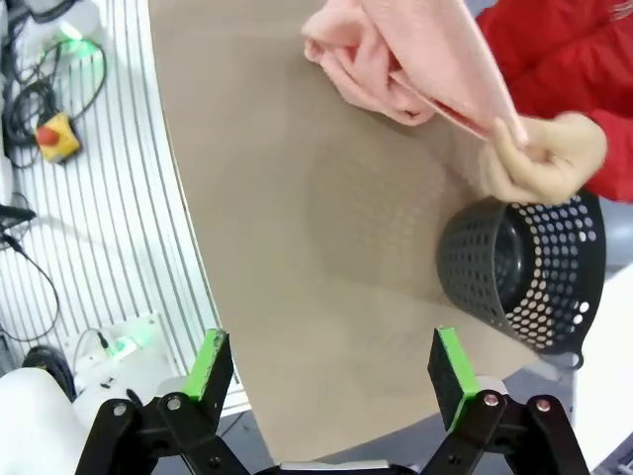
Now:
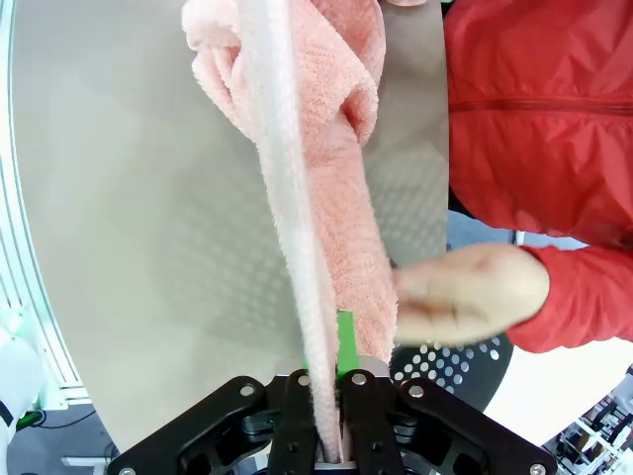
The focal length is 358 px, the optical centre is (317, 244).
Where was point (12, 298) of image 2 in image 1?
[142, 307]
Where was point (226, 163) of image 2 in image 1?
[353, 138]
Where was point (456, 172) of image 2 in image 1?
hidden
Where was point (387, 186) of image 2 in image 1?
[469, 146]
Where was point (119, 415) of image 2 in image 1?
[268, 392]
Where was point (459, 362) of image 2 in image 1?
[567, 266]
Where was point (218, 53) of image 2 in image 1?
[341, 52]
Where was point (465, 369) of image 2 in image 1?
[573, 268]
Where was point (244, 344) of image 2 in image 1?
[388, 292]
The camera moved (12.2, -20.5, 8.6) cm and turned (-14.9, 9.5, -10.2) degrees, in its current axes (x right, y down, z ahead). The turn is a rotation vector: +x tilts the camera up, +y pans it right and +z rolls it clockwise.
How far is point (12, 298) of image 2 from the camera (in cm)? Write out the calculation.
In image 1: (142, 307)
Lens distortion: too large to triangulate
Depth ≈ 48.3 cm
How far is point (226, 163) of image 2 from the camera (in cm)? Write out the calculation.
In image 1: (353, 138)
Lens distortion: small
With the camera's turn undone = (353, 138) rotated by (14.9, -9.5, 10.2) degrees = (323, 31)
Parallax in y = 31 - 163 = -132 px
Pixels from centre = 31 - 244 = -213 px
Depth = (focal length · move down - pixels from centre · move ahead) / parallax = (358 · (-20.5) - (-213) · 8.6) / (-132) = (-7339 - (-1831.8)) / (-132) = -5507.2 / (-132) = 41.7 cm
